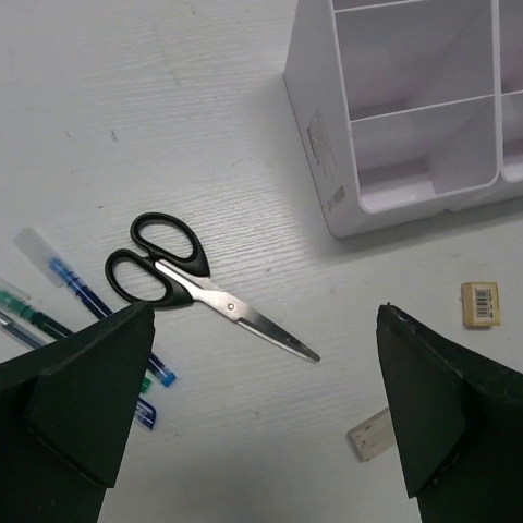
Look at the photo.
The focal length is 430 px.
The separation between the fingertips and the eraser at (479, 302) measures 22.2 cm.
